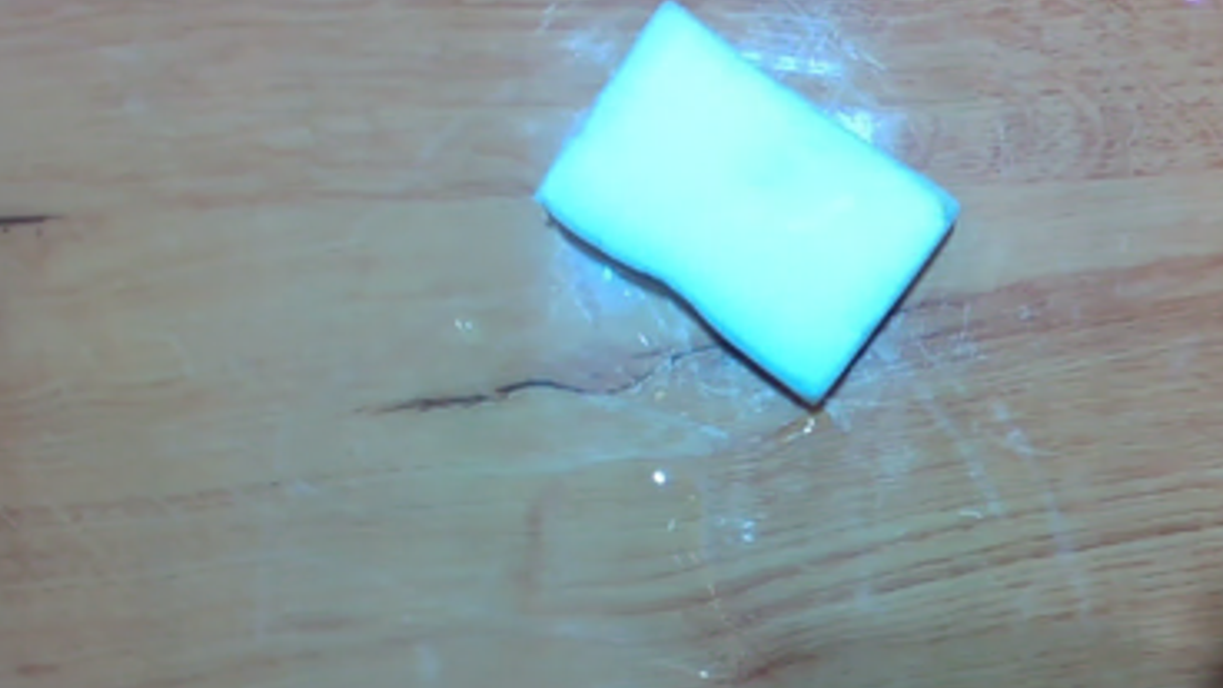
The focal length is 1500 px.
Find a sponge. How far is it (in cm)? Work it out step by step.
Pixel: (716, 184)
Opposite edges: (602, 98), (889, 307)
Size in pixels = sqrt((889 - 602)^2 + (307 - 98)^2) = 355 px
Real size ≈ 9.4 cm
Depth = focal length * real size / size in pixels = 1500 * 9.4 / 355 = 39.7 cm
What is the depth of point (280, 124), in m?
0.425
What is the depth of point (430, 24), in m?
0.424
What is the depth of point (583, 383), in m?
0.427
